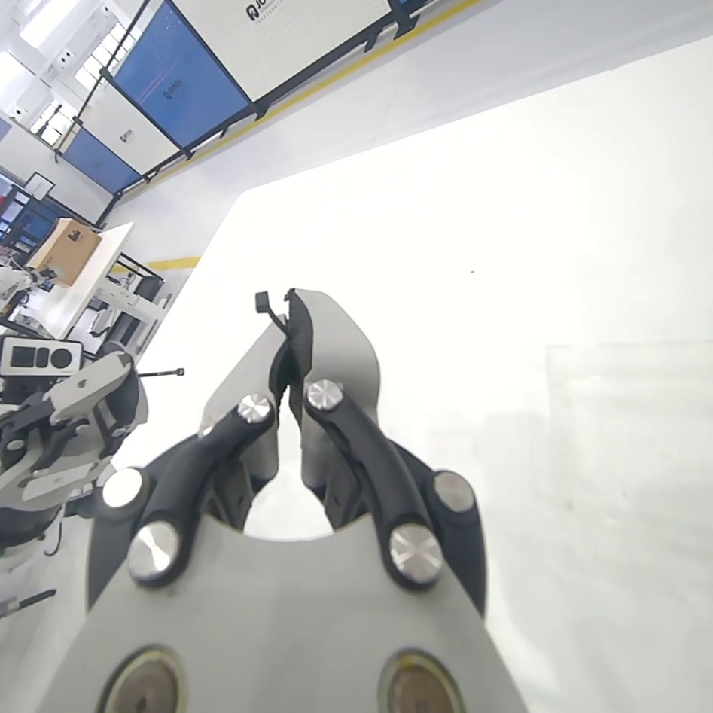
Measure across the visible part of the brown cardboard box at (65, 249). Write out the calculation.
Physical size ≈ 29.5 cm
Edges: (52, 270), (82, 223)
Size in pixels = √((82 - 52)² + (270 - 223)²) = 56 px
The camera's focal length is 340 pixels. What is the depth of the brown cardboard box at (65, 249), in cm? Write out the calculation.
Distance = focal length · physical size / size in pixels = 340 · 29.5 / 56 = 179.1 cm
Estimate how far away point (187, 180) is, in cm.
347.7
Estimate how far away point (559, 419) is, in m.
0.222
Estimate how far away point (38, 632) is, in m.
1.577
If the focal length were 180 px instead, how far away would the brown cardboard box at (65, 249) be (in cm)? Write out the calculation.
Distance = focal length · physical size / size in pixels = 180 · 29.5 / 56 = 94.8 cm
